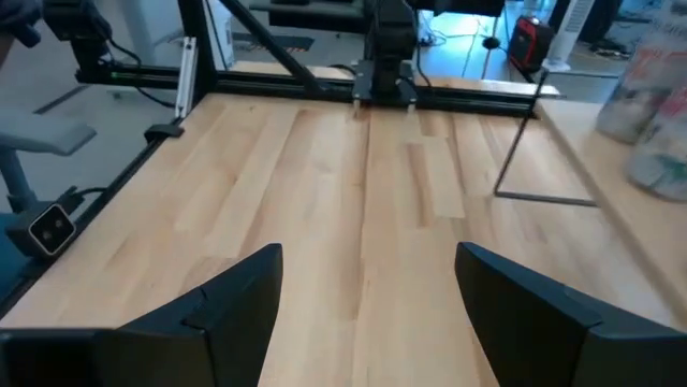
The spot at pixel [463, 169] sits 547 millimeters from the camera.
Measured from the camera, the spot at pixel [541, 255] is 418 millimeters away.
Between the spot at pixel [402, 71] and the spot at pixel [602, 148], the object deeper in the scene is the spot at pixel [402, 71].
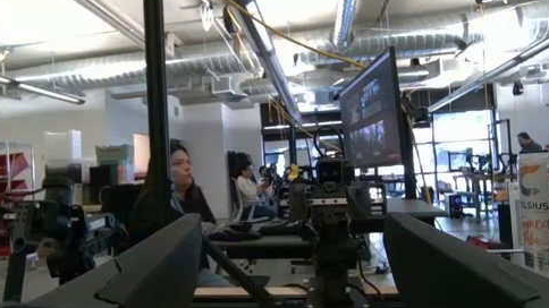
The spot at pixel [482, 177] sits 4902 millimeters from the camera.
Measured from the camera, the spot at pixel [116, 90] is 5319 millimeters away.
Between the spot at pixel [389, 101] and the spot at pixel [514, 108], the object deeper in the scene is the spot at pixel [514, 108].
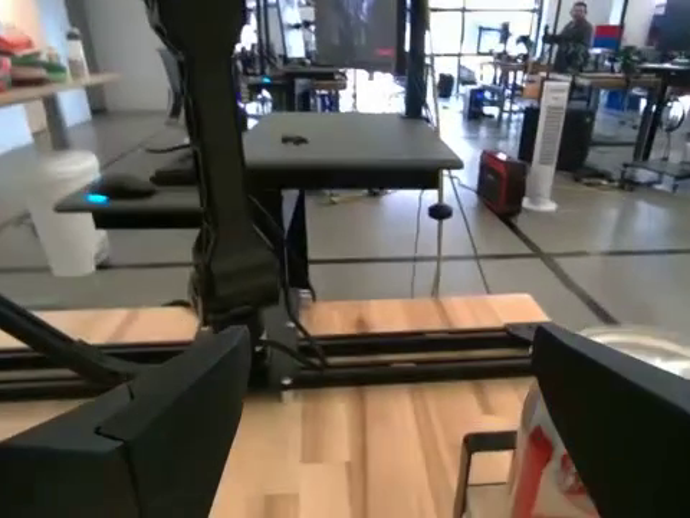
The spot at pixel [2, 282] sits 2578 millimeters from the camera.
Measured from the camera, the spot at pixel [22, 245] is 3024 millimeters away.
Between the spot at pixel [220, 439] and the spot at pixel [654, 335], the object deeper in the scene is the spot at pixel [654, 335].
